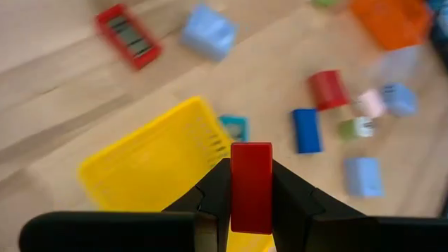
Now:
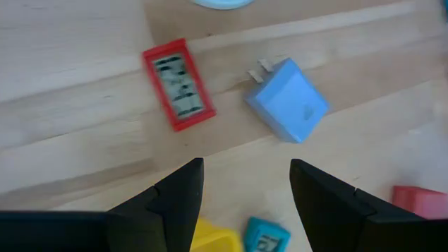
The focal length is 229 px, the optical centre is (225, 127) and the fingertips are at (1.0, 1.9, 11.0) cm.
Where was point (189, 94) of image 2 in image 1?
[139, 41]
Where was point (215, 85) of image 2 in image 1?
[155, 34]
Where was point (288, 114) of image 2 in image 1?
[212, 33]
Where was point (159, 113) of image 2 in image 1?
[119, 62]
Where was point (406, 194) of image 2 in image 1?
[312, 79]
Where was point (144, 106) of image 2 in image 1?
[108, 59]
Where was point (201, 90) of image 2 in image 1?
[147, 38]
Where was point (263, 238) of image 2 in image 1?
[231, 123]
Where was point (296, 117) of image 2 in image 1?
[217, 36]
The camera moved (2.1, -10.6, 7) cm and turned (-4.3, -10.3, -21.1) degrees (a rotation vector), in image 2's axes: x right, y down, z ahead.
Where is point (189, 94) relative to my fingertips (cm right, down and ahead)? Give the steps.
In image 1: (139, 41)
Lens distortion: small
With the camera's turn undone = (139, 41) rotated by (4.3, 10.3, 21.1) degrees = (219, 7)
Shift in y = 7 − 94 = -87 px
Pixels from centre = 7 − 127 = -120 px
Depth = (focal length × move down − pixels from centre × move ahead) / shift = (229 × (-10.6) − (-120) × 7) / (-87) = (-2427.4 − (-840)) / (-87) = -1587.4 / (-87) = 18.2 cm
Right of the camera = (x − centre x) × depth / focal length = (189 − 225) × 18.2 / 229 = -2.9 cm
Down from the camera = (y − centre y) × depth / focal length = (94 − 127) × 18.2 / 229 = -2.6 cm
Offset = (right, down, depth) − fingertips = (-2.9, -2.6, 18.2) − (1.0, 1.9, 11.0) = (-3.9, -4.5, 7.2) cm
Would the fingertips close on that exact spot? no
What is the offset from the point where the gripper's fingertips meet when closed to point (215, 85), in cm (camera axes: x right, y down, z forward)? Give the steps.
In image 1: (155, 34)
Lens distortion: small
With the camera's turn undone = (155, 34) rotated by (4.3, 10.3, 21.1) degrees = (237, 4)
Shift in y = 4 − 85 = -81 px
Pixels from centre = 4 − 127 = -123 px
Depth = (focal length × move down − pixels from centre × move ahead) / shift = (229 × (-10.6) − (-123) × 7) / (-81) = (-2427.4 − (-861)) / (-81) = -1566.4 / (-81) = 19.3 cm
Right of the camera = (x − centre x) × depth / focal length = (215 − 225) × 19.3 / 229 = -0.8 cm
Down from the camera = (y − centre y) × depth / focal length = (85 − 127) × 19.3 / 229 = -3.5 cm
Offset = (right, down, depth) − fingertips = (-0.8, -3.5, 19.3) − (1.0, 1.9, 11.0) = (-1.8, -5.4, 8.3) cm
Would the fingertips close on that exact spot? no
